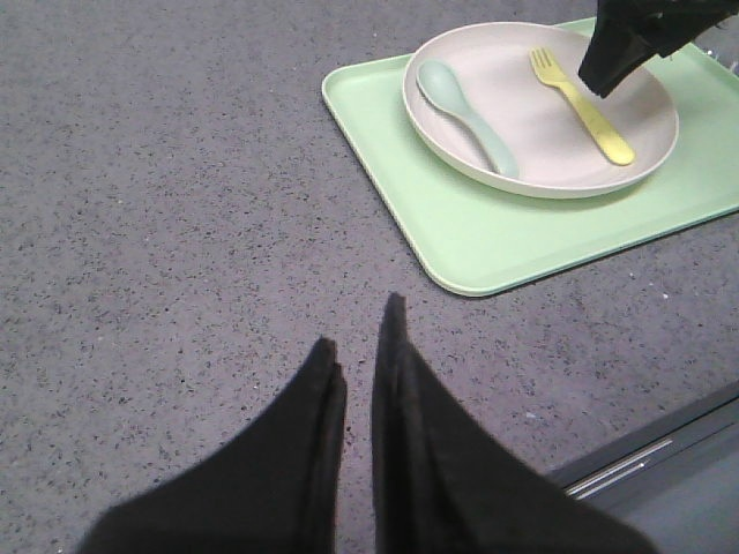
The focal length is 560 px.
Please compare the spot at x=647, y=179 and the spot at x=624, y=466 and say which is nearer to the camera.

spot at x=624, y=466

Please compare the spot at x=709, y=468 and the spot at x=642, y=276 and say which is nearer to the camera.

spot at x=709, y=468

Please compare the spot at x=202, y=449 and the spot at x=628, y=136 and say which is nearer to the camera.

spot at x=202, y=449

